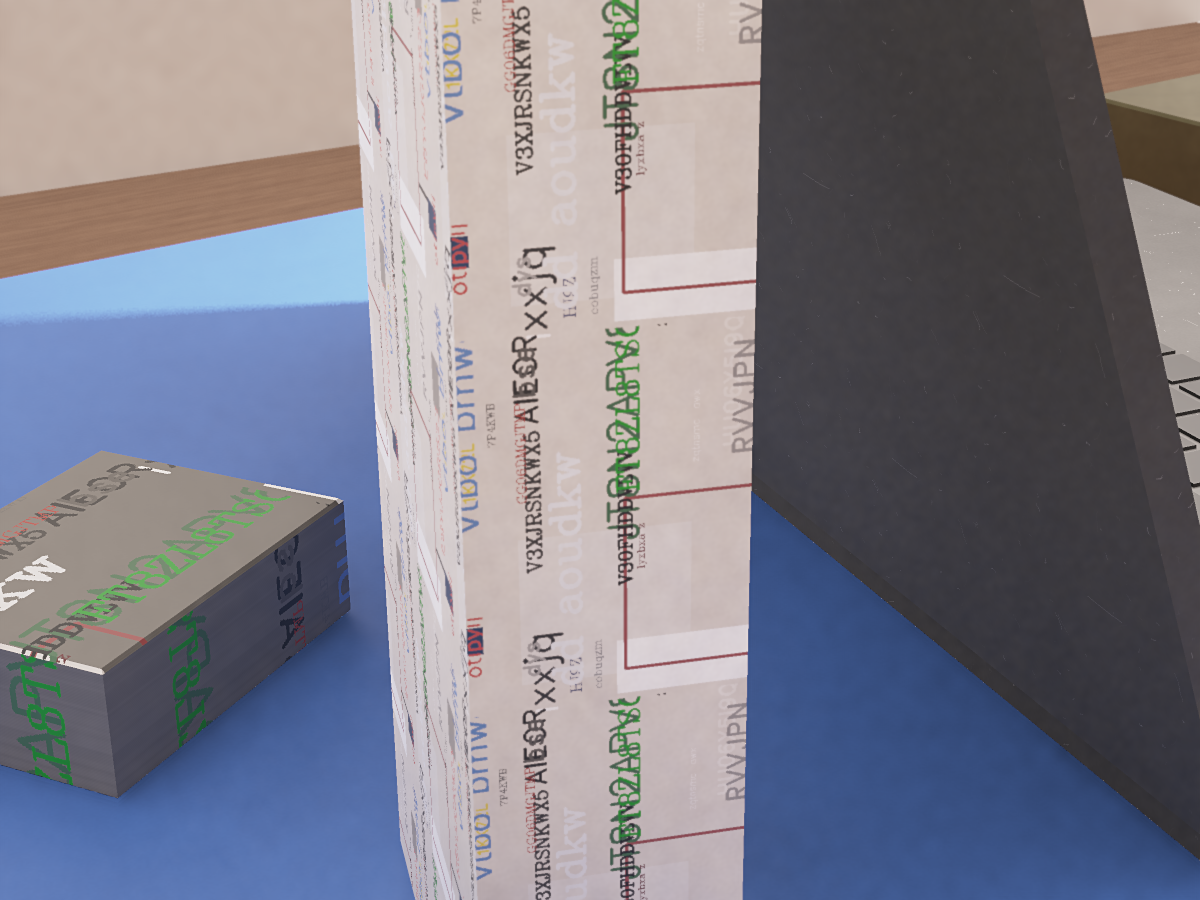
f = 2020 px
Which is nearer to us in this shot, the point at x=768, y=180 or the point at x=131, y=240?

the point at x=768, y=180

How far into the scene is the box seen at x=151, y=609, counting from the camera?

around 40 cm

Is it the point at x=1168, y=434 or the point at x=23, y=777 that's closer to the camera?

the point at x=1168, y=434

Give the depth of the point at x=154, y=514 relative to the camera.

around 44 cm

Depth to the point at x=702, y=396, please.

around 25 cm

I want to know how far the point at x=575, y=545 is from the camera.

around 26 cm

